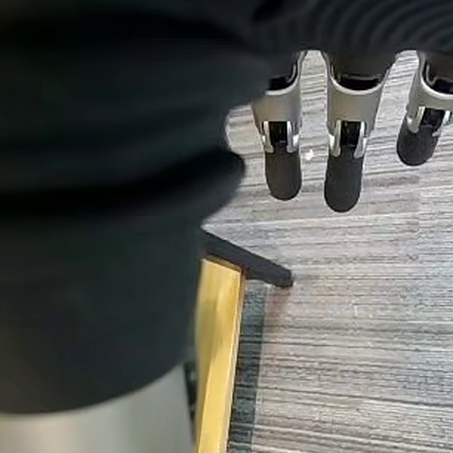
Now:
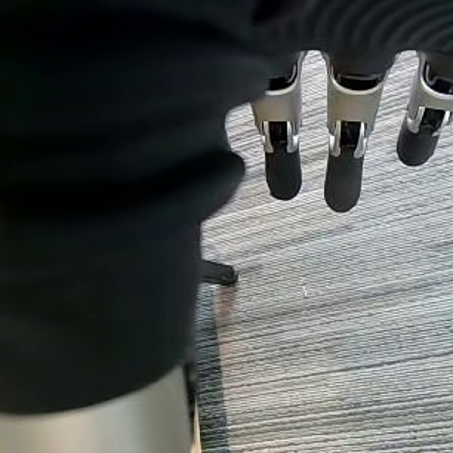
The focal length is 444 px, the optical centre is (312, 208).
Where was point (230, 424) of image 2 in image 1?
[256, 423]
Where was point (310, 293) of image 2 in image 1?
[360, 314]
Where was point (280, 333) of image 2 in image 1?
[322, 347]
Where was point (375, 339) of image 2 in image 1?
[416, 376]
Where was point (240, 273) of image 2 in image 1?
[296, 278]
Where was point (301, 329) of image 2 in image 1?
[344, 347]
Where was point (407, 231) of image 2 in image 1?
out of view
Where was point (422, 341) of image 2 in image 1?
out of view
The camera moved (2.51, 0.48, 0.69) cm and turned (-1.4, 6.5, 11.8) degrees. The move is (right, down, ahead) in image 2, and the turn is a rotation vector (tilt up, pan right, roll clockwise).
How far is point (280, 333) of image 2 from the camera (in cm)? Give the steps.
In image 1: (322, 347)
Lens distortion: small
With the camera's turn undone = (322, 347) rotated by (1.4, -6.5, -11.8) degrees = (299, 335)
Shift in x = 299 - 280 = 19 px
Pixels from centre = 299 - 312 = -13 px
Depth = (focal length * move right - pixels from centre * move ahead) / shift = (444 * 2.51 - (-13) * 0.69) / 19 = (1114.44 - (-8.97)) / 19 = 1123.41 / 19 = 59.1 cm
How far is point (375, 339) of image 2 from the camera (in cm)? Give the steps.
In image 1: (416, 376)
Lens distortion: small
With the camera's turn undone = (416, 376) rotated by (1.4, -6.5, -11.8) degrees = (394, 341)
Shift in x = 394 - 375 = 19 px
Pixels from centre = 394 - 312 = 82 px
Depth = (focal length * move right - pixels from centre * move ahead) / shift = (444 * 2.51 - 82 * 0.69) / 19 = (1114.44 - 56.58) / 19 = 1057.86 / 19 = 55.7 cm
